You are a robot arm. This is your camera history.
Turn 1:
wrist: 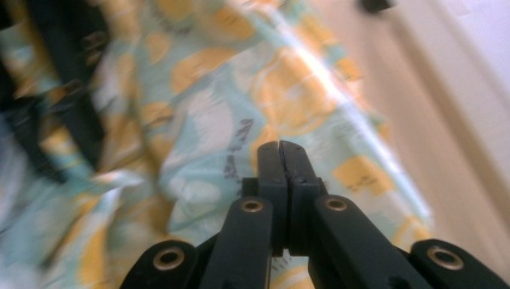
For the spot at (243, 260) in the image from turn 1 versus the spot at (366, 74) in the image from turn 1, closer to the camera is the spot at (243, 260) in the image from turn 1.
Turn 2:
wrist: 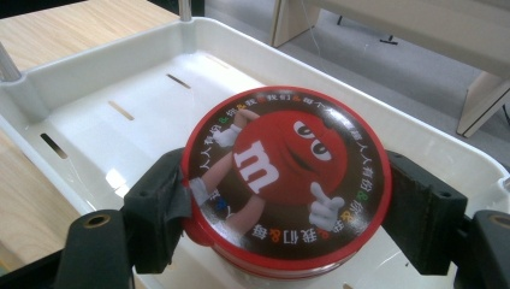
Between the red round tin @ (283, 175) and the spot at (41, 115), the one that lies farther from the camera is the spot at (41, 115).
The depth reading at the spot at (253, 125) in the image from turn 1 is 11.2 centimetres.
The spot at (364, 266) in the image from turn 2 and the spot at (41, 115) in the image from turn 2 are 26.2 centimetres apart.
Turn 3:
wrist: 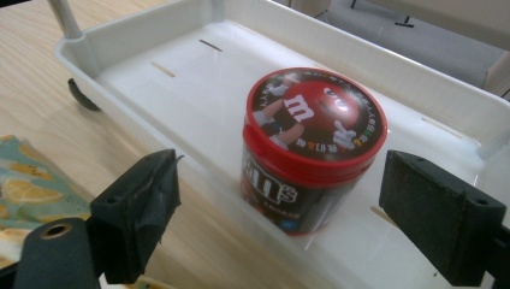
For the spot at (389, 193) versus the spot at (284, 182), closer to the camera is the spot at (389, 193).
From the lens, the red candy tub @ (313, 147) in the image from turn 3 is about 10.6 centimetres away.
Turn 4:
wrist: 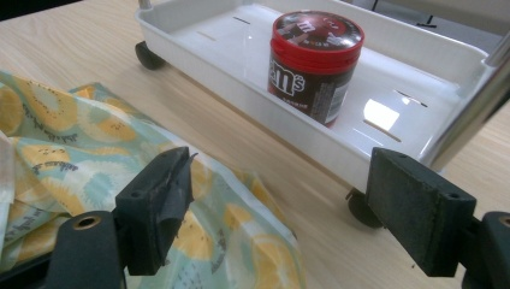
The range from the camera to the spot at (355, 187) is 18.2 centimetres.
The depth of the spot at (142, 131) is 19.2 centimetres.
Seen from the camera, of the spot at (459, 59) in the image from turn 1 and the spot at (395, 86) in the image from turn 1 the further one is the spot at (395, 86) in the image from turn 1.
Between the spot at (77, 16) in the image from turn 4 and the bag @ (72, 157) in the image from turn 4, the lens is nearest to the bag @ (72, 157) in the image from turn 4.
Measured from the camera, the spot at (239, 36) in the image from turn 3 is 29.8 centimetres away.
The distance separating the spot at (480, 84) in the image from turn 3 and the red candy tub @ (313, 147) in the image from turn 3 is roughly 191.1 centimetres.
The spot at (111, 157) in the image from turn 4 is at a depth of 18.2 centimetres.
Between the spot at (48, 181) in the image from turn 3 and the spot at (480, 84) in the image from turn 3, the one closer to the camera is the spot at (48, 181) in the image from turn 3.
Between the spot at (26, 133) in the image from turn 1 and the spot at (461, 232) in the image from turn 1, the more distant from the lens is the spot at (461, 232) in the image from turn 1.
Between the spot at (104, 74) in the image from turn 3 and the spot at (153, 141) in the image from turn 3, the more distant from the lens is the spot at (104, 74) in the image from turn 3.
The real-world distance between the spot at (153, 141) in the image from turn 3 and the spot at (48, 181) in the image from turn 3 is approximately 9.6 centimetres.
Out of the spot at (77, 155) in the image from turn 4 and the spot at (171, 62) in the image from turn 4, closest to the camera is the spot at (77, 155) in the image from turn 4.
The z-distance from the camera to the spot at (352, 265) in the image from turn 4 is 18.5 centimetres.
